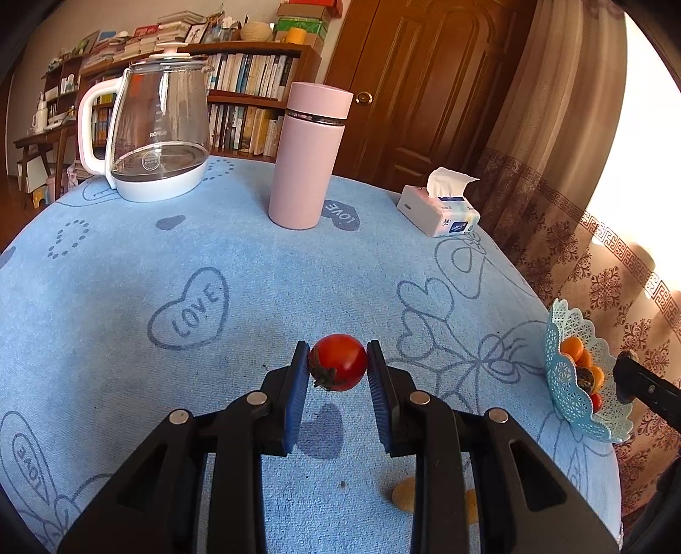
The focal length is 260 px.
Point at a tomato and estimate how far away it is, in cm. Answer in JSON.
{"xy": [339, 361], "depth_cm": 10.8}
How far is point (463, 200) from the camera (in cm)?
40.2
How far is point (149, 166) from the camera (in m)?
0.223
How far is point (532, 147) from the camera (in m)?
0.636
